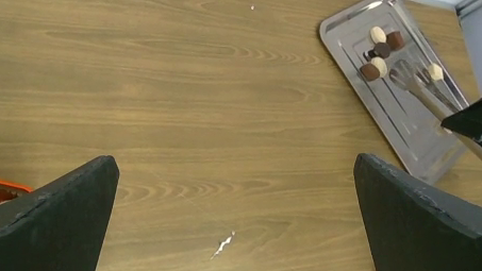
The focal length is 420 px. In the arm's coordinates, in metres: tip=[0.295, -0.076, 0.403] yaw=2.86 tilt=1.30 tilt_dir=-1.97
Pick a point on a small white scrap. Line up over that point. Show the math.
Small white scrap: at (227, 242)
Spot straight below the gripper: (103, 247)
Gap right in the picture ≈ 0.158 m
Gap up in the picture ≈ 0.012 m
Picture right, in the arm's axes = (cos(yaw), sin(yaw)) = (cos(2.86), sin(2.86)) = (-0.961, 0.278)
Picture up, in the arm's axes = (-sin(yaw), cos(yaw)) = (-0.278, -0.961)
Move = gap right * picture right + gap up * picture up = 0.158 * (-0.961, 0.278) + 0.012 * (-0.278, -0.961) = (-0.155, 0.032) m
New position = tip + move = (0.295, -0.076) + (-0.155, 0.032) = (0.140, -0.044) m
Length of the move = sqrt((-0.155)^2 + 0.032^2) = 0.158 m
Lined up to begin with (within 0.02 m)? 0.158 >= 0.02, so no
